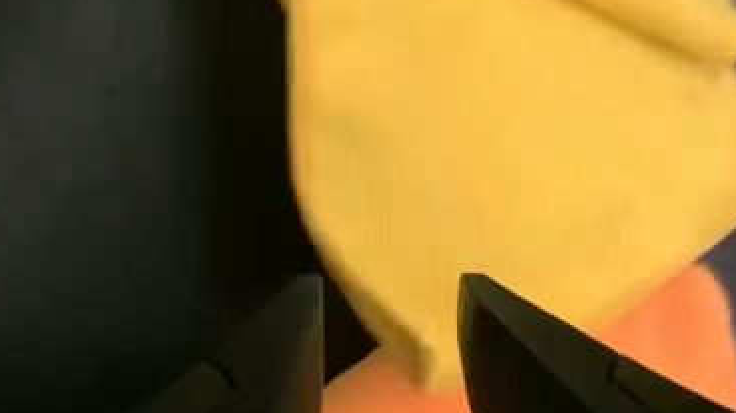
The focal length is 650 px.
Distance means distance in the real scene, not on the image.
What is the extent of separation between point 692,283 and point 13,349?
8.93 inches

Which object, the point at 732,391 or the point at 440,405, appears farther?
the point at 732,391

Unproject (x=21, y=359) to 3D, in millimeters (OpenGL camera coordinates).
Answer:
(-72, -32, -130)

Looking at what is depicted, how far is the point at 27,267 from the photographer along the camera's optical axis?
13.6 centimetres

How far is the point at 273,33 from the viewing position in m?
0.190

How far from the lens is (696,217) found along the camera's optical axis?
0.244 m

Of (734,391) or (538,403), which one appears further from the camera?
(734,391)

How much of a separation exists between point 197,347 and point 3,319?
0.042m

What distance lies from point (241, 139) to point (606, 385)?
126mm

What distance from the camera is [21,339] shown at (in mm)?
131

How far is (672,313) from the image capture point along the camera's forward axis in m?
0.237

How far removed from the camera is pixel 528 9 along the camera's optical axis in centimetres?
23.5

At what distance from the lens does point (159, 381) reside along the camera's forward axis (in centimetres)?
14.4

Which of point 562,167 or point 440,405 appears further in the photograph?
point 562,167

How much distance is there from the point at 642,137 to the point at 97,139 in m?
0.191

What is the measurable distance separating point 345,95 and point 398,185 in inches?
1.12

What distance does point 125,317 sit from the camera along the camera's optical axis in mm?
144

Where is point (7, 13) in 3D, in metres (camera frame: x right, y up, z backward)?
(-0.087, 0.046, -0.149)

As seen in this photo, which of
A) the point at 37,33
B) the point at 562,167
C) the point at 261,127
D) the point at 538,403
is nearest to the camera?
the point at 538,403

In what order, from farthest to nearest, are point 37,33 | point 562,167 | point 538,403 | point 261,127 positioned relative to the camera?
point 562,167, point 261,127, point 37,33, point 538,403

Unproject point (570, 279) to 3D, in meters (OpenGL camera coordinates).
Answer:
(0.061, -0.022, -0.202)

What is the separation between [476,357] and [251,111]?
10.7 centimetres

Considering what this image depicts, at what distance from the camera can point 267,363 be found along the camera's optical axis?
0.073m
